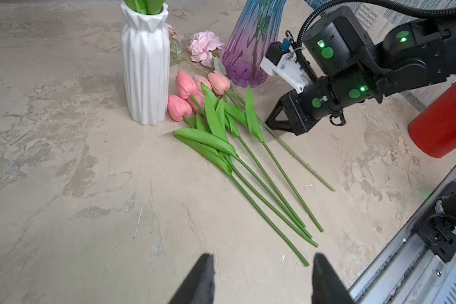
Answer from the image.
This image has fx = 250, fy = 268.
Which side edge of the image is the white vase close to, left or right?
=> left
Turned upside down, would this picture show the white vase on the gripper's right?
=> yes
